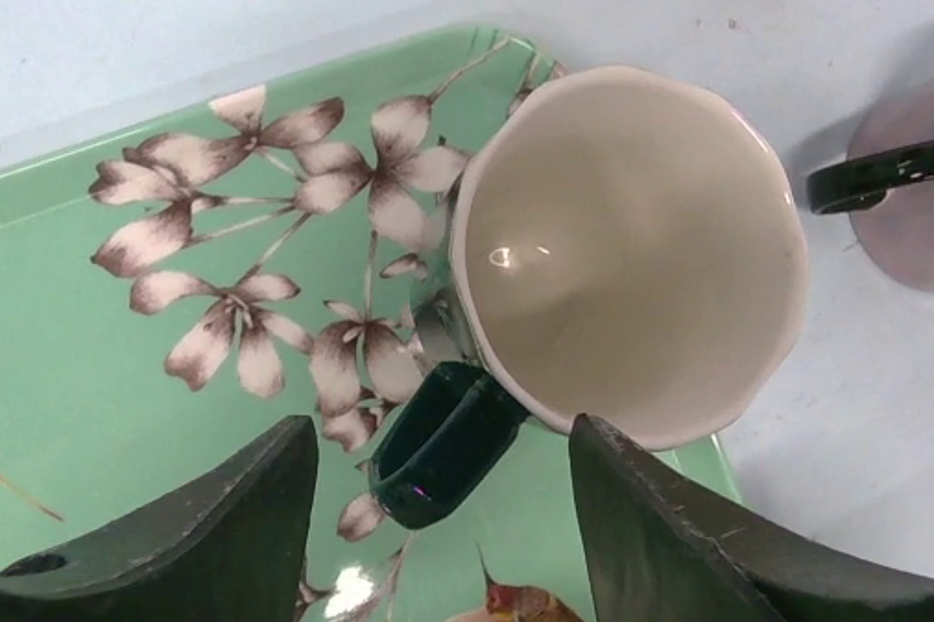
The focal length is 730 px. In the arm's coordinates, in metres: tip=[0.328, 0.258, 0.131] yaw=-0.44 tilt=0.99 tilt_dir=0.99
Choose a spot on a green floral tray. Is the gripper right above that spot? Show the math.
Green floral tray: at (100, 312)
Where the gripper would land: (382, 423)
Gap right in the image ≈ -0.095 m
Gap up in the image ≈ 0.037 m
Image right, in the arm's axes = (cos(yaw), sin(yaw)) = (cos(-0.44), sin(-0.44)) = (0.905, -0.426)
Image up, in the arm's axes = (-sin(yaw), cos(yaw)) = (0.426, 0.905)
Move = gap right * image right + gap up * image up = -0.095 * (0.905, -0.426) + 0.037 * (0.426, 0.905) = (-0.070, 0.074) m
Goal = tip + move = (0.328, 0.258) + (-0.070, 0.074) = (0.258, 0.332) m
Distance to move = sqrt((-0.070)^2 + 0.074^2) = 0.102 m
Lined up (within 0.02 m)? 0.102 >= 0.02, so no
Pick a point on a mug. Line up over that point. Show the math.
Mug: at (643, 189)
Where the gripper would land: (382, 423)
Gap right in the image ≈ 0.064 m
Gap up in the image ≈ 0.064 m
Image right, in the arm's axes = (cos(yaw), sin(yaw)) = (cos(-0.44), sin(-0.44)) = (0.905, -0.426)
Image up, in the arm's axes = (-sin(yaw), cos(yaw)) = (0.426, 0.905)
Move = gap right * image right + gap up * image up = 0.064 * (0.905, -0.426) + 0.064 * (0.426, 0.905) = (0.085, 0.031) m
Goal = tip + move = (0.328, 0.258) + (0.085, 0.031) = (0.413, 0.289) m
Distance to move = sqrt(0.085^2 + 0.031^2) = 0.090 m
Lined up before moving (within 0.02 m)? 0.090 >= 0.02, so no
